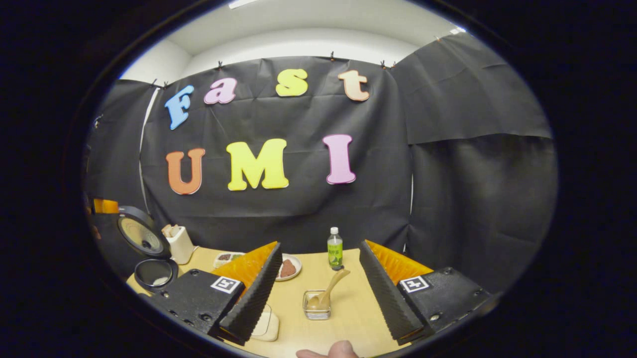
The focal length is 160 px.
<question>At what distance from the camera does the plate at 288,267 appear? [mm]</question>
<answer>Approx. 595mm.</answer>
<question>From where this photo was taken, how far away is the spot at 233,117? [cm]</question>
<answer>Approx. 79.7cm.</answer>
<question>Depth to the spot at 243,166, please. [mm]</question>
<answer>Approx. 838mm.</answer>
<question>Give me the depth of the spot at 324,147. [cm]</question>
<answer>Approx. 89.8cm.</answer>
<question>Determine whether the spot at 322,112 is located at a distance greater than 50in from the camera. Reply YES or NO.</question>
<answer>NO.</answer>
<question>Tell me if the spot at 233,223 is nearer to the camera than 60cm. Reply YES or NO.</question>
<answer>NO.</answer>
